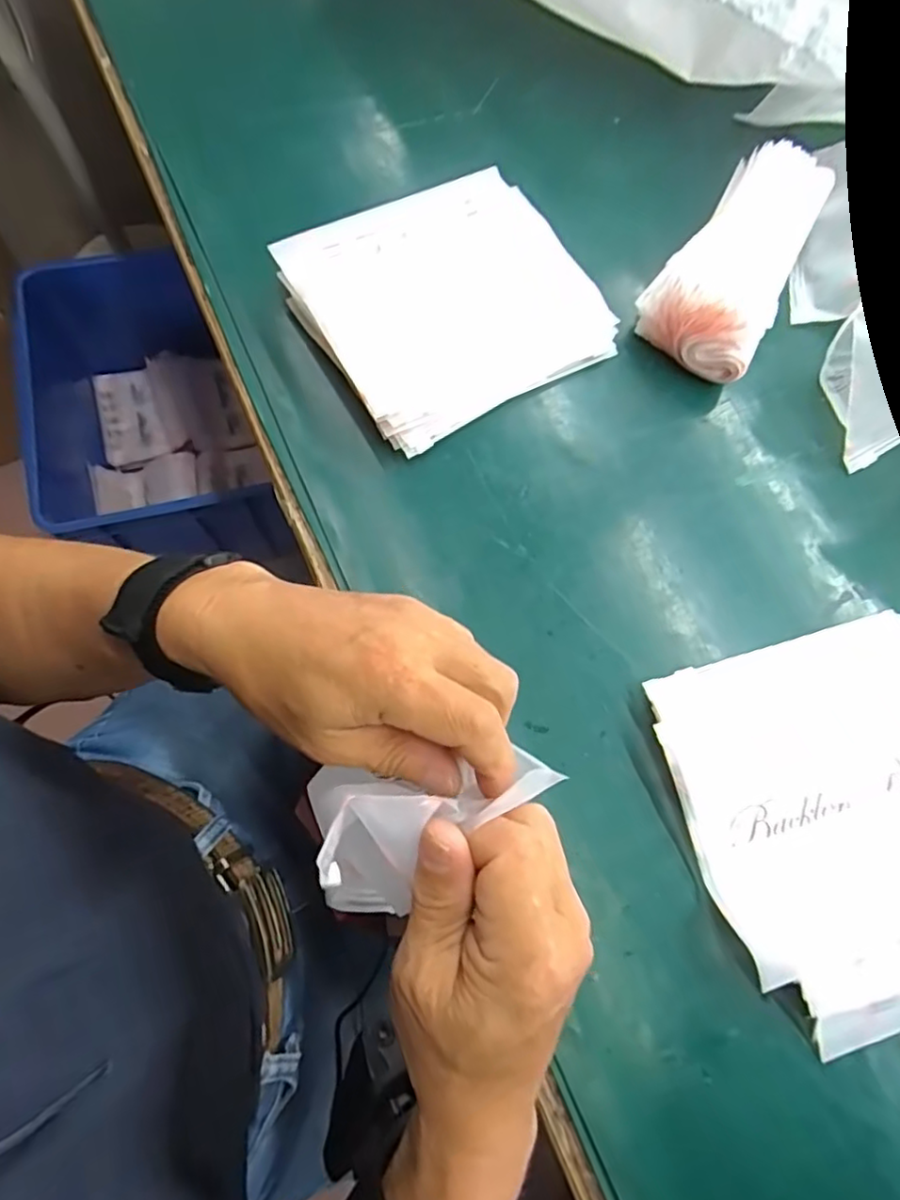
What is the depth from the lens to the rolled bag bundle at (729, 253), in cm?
46.3
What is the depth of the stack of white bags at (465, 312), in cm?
44.6
